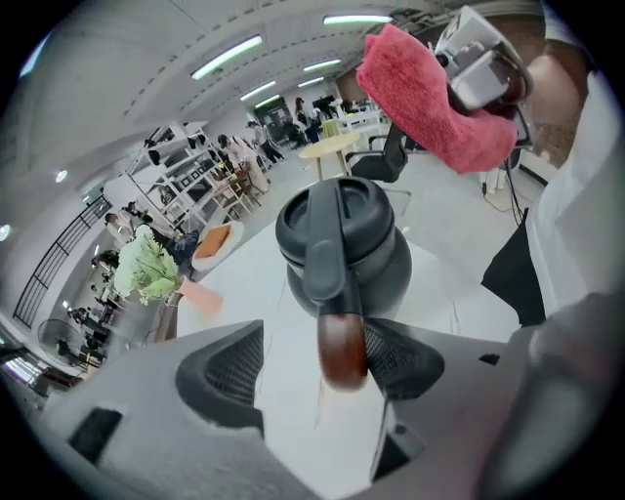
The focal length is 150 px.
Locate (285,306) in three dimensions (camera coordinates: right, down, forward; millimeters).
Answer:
(-59, 127, 308)

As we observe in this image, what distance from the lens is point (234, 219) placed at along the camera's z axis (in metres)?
2.66

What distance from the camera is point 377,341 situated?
0.221 feet

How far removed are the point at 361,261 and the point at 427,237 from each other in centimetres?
139.6

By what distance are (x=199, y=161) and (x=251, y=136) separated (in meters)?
2.28

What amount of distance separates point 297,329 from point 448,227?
154.5 cm

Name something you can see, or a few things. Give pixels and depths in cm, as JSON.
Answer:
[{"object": "kettle", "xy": [345, 240], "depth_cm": 7.8}]

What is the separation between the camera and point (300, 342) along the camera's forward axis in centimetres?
24.7

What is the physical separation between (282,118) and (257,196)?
314.3 cm

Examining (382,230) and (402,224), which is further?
(402,224)

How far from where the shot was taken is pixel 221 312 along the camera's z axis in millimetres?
354

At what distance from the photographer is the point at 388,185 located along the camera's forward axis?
171.8cm

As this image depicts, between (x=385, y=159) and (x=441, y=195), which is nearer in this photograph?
(x=385, y=159)

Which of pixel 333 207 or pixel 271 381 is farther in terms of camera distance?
pixel 271 381

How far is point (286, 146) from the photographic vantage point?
14.517 ft

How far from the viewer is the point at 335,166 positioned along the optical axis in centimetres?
261.1

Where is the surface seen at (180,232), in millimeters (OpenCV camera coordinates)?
(-2072, -241, 1849)

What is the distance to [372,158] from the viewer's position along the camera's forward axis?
1.14 metres
